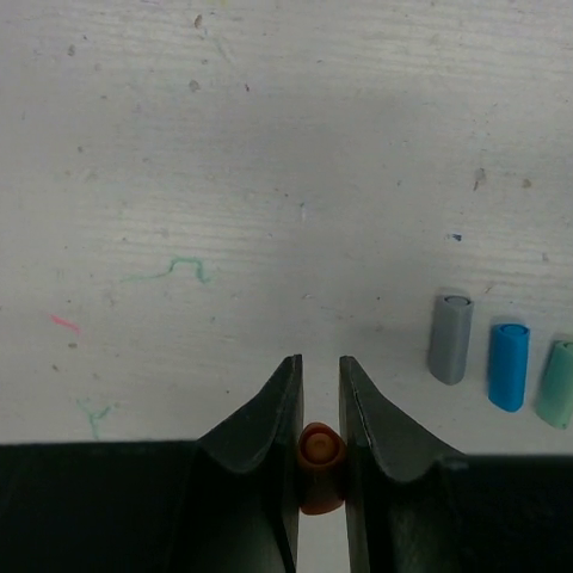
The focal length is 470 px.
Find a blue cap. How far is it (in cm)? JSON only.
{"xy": [509, 351], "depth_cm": 16.4}
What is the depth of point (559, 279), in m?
0.161
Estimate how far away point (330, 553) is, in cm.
21.9
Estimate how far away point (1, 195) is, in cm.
17.2
